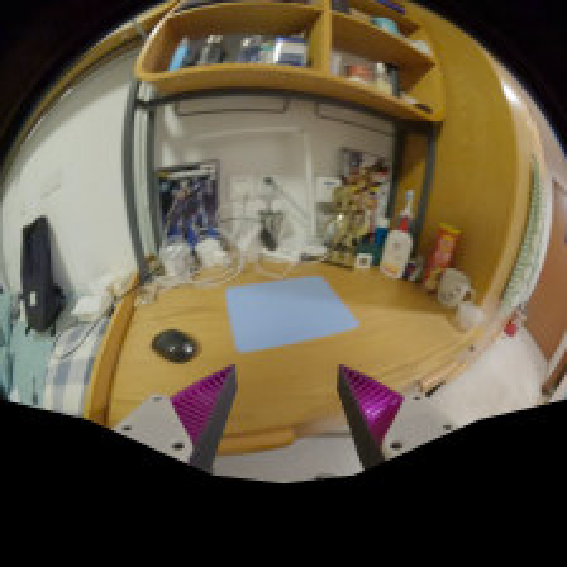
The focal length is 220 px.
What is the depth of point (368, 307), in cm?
52.1
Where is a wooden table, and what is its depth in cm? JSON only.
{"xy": [380, 317], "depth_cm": 49.1}
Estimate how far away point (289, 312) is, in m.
0.496
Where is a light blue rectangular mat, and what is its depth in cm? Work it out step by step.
Pixel: (287, 310)
Edge pixels: (232, 320), (342, 302)
Apparent size = sqrt((342 - 232)^2 + (320 - 302)^2) = 111 px
True size: about 26.4 cm
Distance = focal length * true size / apparent size = 220 * 26.4 / 111 = 52.3 cm
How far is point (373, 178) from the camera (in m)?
0.679
